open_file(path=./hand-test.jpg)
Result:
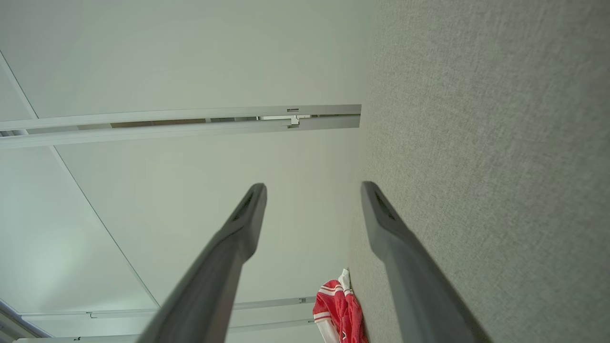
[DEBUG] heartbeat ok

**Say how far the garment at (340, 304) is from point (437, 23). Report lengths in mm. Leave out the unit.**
543

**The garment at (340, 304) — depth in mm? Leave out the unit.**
527

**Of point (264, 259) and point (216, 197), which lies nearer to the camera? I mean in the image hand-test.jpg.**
point (216, 197)

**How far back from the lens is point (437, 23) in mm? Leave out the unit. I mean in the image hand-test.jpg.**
185

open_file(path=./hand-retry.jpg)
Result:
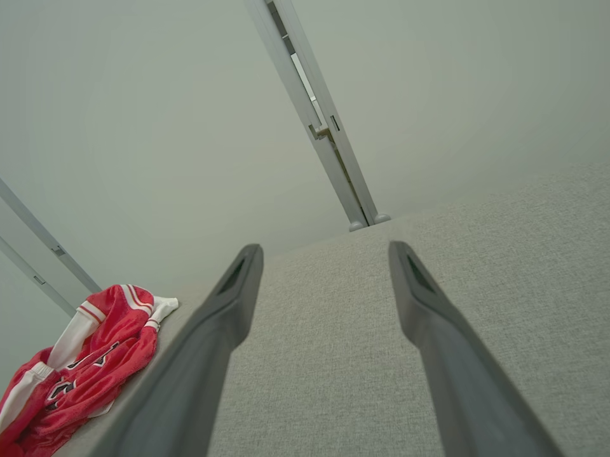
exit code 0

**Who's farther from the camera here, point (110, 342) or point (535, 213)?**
point (110, 342)

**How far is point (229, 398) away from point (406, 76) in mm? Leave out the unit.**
624

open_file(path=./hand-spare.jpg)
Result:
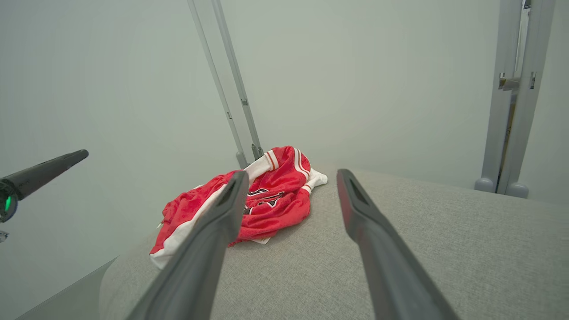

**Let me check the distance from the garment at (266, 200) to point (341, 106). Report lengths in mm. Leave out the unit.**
538

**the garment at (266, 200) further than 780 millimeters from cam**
no

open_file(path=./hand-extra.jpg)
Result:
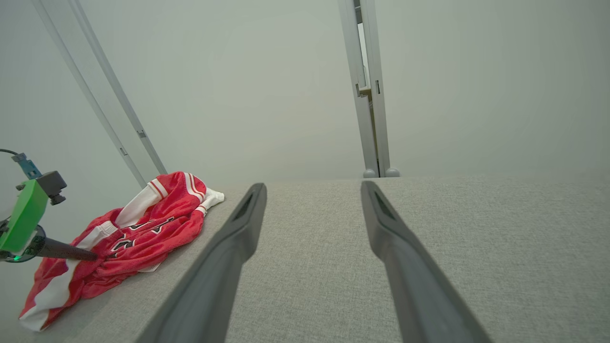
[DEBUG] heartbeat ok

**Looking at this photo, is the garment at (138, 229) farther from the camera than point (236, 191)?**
no

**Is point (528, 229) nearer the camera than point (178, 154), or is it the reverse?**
point (528, 229)

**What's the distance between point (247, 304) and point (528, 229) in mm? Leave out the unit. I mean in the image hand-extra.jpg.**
321

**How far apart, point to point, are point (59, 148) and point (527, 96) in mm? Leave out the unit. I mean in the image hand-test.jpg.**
1128

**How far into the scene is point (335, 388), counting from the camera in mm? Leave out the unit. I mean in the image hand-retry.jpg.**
259

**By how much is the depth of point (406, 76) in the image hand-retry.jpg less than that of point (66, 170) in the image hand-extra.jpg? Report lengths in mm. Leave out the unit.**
231

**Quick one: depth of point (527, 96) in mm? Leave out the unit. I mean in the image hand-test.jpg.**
120

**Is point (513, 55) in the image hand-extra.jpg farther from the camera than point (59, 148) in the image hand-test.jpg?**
no

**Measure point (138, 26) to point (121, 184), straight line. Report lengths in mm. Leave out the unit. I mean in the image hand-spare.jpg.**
631

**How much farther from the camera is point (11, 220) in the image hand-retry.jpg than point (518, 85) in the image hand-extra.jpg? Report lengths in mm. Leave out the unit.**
512

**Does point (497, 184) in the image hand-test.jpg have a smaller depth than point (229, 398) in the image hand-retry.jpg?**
yes

